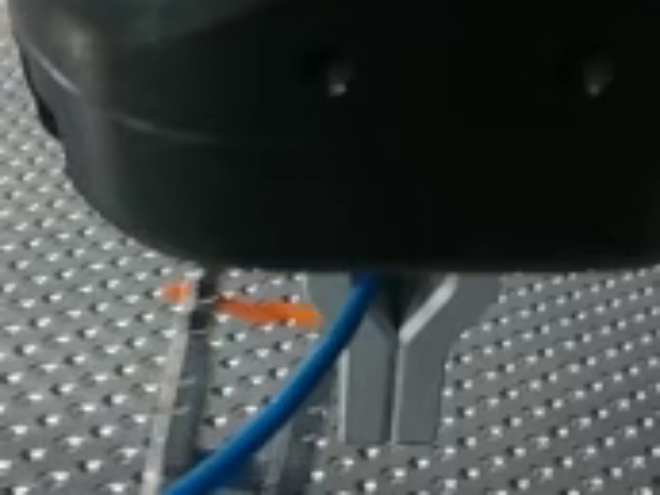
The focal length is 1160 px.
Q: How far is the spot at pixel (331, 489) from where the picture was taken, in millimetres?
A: About 421 mm.
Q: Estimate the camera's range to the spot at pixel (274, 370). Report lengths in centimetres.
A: About 47.9 cm.
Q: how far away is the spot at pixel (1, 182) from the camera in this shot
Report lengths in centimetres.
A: About 56.9 cm.
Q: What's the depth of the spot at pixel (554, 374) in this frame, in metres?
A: About 0.521 m.
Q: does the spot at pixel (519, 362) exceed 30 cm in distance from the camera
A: Yes.
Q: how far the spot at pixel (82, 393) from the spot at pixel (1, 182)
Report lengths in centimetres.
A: About 17.0 cm.
